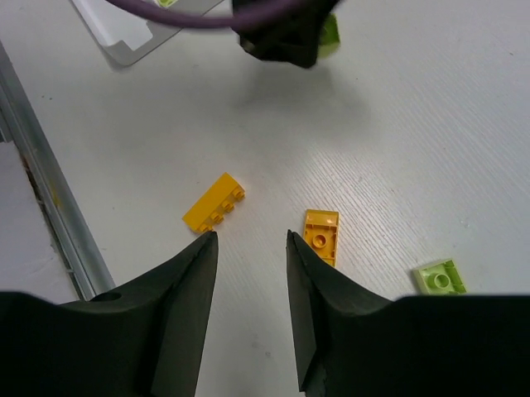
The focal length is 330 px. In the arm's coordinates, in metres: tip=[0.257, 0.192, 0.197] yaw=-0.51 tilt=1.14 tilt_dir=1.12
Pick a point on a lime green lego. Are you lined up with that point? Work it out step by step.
Lime green lego: at (439, 279)
Spot straight below the gripper: (283, 264)
Offset right in the picture ≈ 0.142 m
Offset up in the picture ≈ -0.014 m
Picture right, in the arm's axes = (cos(yaw), sin(yaw)) = (cos(-0.51), sin(-0.51)) = (0.873, -0.488)
Picture up, in the arm's axes = (-sin(yaw), cos(yaw)) = (0.488, 0.873)
Move = offset right × picture right + offset up × picture up = 0.142 × (0.873, -0.488) + (-0.014) × (0.488, 0.873) = (0.117, -0.082) m
Target = tip + move = (0.257, 0.192) + (0.117, -0.082) = (0.374, 0.110) m
Distance to move = √(0.117² + (-0.082)²) = 0.143 m
Lined up (within 0.02 m)? 0.143 ≥ 0.02, so no
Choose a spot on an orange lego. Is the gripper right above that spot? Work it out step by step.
Orange lego: at (218, 202)
Spot straight below the gripper: (283, 264)
Offset right in the picture ≈ -0.061 m
Offset up in the picture ≈ 0.058 m
Picture right, in the arm's axes = (cos(yaw), sin(yaw)) = (cos(-0.51), sin(-0.51)) = (0.873, -0.488)
Picture up, in the arm's axes = (-sin(yaw), cos(yaw)) = (0.488, 0.873)
Move = offset right × picture right + offset up × picture up = -0.061 × (0.873, -0.488) + 0.058 × (0.488, 0.873) = (-0.025, 0.080) m
Target = tip + move = (0.257, 0.192) + (-0.025, 0.080) = (0.232, 0.272) m
Distance to move = √((-0.025)² + 0.080²) = 0.084 m
Lined up (within 0.02 m)? 0.084 ≥ 0.02, so no
